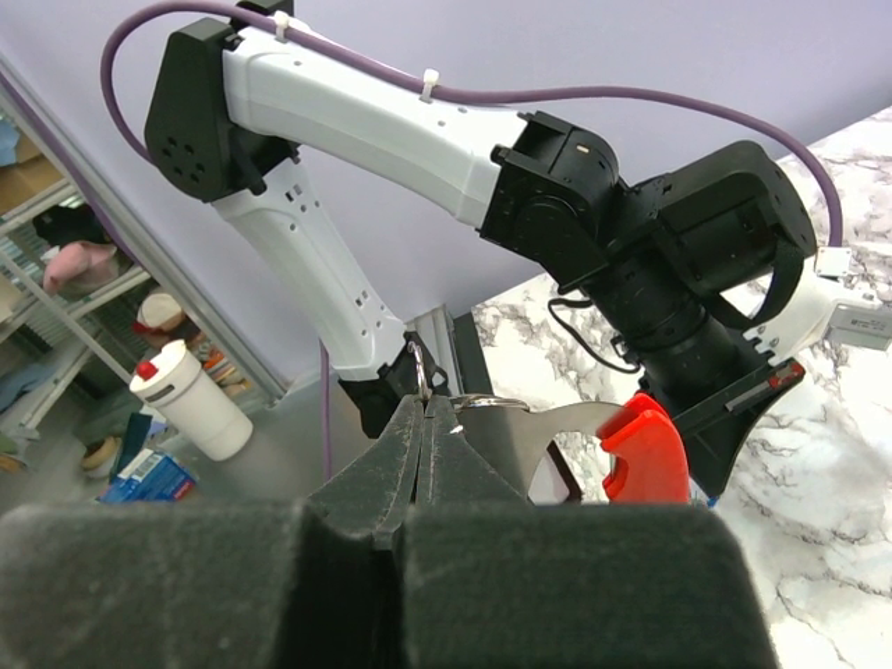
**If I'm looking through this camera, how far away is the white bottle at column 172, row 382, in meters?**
0.708 m

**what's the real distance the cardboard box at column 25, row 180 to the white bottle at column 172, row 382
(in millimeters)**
1866 mm

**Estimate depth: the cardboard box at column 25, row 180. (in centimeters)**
198.9 cm

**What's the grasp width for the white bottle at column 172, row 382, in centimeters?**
7.7 cm

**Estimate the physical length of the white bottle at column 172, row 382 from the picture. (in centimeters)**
17.3 cm

